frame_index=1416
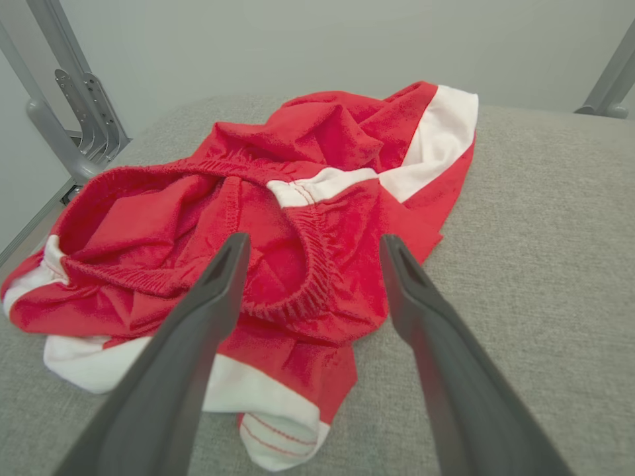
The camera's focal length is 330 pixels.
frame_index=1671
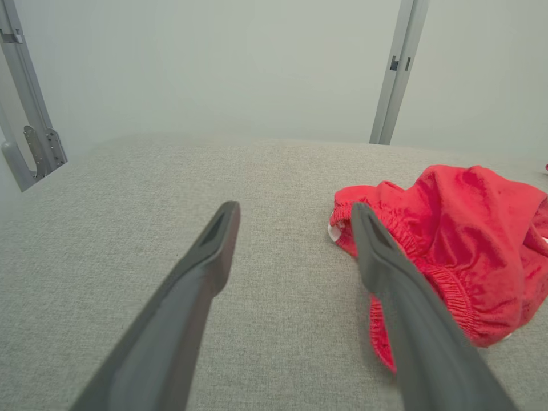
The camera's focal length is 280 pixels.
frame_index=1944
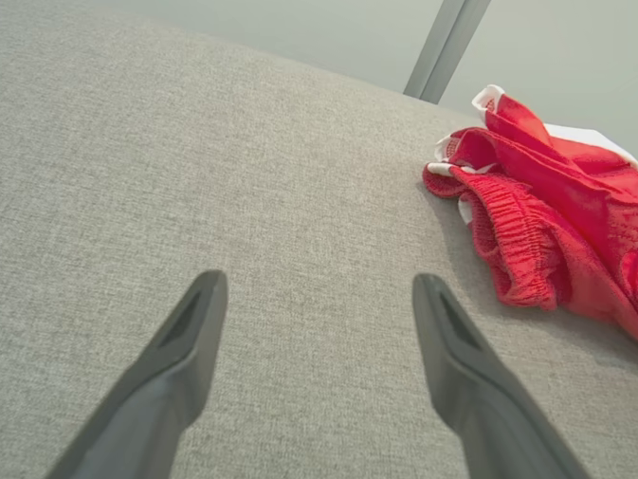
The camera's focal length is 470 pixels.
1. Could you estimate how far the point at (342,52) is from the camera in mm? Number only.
751
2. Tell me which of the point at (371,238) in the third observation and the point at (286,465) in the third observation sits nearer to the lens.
point at (286,465) in the third observation
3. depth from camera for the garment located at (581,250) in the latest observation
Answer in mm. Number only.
231
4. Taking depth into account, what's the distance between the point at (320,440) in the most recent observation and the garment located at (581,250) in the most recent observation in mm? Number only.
160
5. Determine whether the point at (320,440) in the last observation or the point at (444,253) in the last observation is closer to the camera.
point at (320,440) in the last observation
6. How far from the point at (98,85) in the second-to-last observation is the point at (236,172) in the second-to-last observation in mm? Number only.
660
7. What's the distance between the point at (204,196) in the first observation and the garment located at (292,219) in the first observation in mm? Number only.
75
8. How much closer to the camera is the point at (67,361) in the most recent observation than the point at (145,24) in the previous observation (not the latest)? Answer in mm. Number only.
531
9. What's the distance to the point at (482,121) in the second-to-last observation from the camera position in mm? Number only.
797
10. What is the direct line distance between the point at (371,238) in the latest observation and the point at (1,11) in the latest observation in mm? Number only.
324
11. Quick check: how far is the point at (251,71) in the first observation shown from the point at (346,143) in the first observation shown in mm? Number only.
505
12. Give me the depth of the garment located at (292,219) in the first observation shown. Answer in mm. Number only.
161
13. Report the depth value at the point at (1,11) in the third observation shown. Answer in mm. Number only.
334
